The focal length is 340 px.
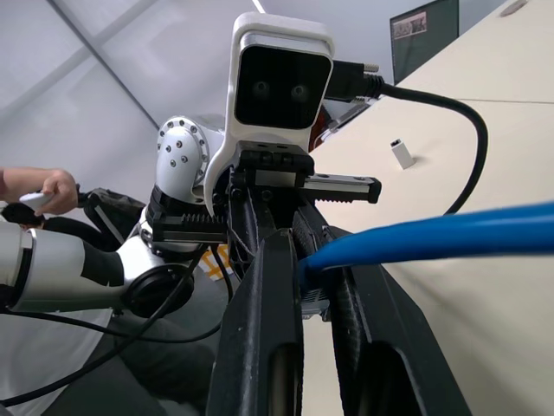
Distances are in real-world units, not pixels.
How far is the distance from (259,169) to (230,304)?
0.291 feet

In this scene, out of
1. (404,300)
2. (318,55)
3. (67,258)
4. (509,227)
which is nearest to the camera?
(509,227)

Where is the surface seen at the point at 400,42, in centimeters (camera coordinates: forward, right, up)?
(98.4, 37.1, 49.2)

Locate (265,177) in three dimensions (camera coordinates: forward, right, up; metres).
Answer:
(0.150, -0.003, 0.014)

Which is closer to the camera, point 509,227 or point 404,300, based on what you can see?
point 509,227

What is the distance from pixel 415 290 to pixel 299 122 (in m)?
0.18

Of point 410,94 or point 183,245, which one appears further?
point 183,245

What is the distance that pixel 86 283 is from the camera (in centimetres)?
28.9

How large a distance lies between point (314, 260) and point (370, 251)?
0.02 m

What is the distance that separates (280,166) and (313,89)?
37 millimetres

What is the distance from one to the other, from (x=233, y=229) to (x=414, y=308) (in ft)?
0.27

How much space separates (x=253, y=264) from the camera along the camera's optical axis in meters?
0.07

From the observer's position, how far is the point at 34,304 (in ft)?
0.89

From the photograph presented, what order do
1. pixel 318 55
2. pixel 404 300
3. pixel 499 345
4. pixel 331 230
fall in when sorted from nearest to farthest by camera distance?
1. pixel 404 300
2. pixel 331 230
3. pixel 318 55
4. pixel 499 345

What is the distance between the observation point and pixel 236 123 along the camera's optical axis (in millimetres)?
159

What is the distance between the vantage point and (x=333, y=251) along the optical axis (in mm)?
66

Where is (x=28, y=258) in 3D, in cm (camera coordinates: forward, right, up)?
(26.3, -19.1, -3.8)

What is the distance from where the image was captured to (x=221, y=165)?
178mm

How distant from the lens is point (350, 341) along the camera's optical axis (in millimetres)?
64

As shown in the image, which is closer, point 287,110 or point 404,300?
point 404,300

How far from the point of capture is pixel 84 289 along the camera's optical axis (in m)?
0.29

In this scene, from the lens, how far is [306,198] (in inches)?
5.99
